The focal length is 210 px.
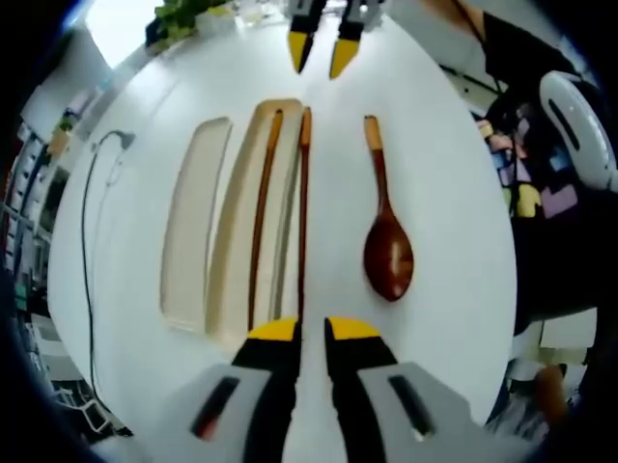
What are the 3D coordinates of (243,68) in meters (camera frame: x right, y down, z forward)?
(-0.127, -0.290, 0.262)

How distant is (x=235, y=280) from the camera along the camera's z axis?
0.15 m

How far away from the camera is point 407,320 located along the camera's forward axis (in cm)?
13.2

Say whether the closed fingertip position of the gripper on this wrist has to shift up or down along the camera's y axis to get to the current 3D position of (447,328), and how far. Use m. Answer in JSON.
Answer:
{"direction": "down", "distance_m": 0.031}

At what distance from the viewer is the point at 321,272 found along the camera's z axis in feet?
0.49

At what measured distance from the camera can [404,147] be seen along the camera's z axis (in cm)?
18.1

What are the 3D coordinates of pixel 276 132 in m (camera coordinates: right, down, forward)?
(-0.039, -0.100, 0.189)

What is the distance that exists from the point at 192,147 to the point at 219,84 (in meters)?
0.15

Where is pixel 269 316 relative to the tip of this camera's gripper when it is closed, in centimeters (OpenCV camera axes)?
(-3.1, 1.5, 1.5)

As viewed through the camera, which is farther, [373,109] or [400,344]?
[373,109]

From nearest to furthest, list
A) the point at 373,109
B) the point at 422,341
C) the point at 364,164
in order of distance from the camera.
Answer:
the point at 422,341 < the point at 364,164 < the point at 373,109

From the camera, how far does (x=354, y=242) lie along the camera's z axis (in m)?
0.15

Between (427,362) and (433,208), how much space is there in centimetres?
13.3

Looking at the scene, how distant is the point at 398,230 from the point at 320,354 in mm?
111

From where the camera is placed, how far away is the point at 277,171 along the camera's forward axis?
17.8 cm

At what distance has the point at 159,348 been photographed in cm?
13.2

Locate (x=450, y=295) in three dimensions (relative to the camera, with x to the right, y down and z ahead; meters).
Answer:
(0.113, 0.055, 0.134)

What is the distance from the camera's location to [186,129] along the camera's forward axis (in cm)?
21.8

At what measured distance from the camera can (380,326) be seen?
13.3 cm

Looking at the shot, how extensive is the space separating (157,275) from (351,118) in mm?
265

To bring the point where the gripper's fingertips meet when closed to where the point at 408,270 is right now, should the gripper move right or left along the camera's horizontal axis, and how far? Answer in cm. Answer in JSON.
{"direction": "right", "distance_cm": 7.0}

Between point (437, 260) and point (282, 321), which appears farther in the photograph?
point (437, 260)

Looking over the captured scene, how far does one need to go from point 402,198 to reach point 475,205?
87 mm

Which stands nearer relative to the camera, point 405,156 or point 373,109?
point 405,156

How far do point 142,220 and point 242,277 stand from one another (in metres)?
0.16

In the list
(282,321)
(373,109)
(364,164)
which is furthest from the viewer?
(373,109)

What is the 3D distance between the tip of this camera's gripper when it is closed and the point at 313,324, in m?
0.02
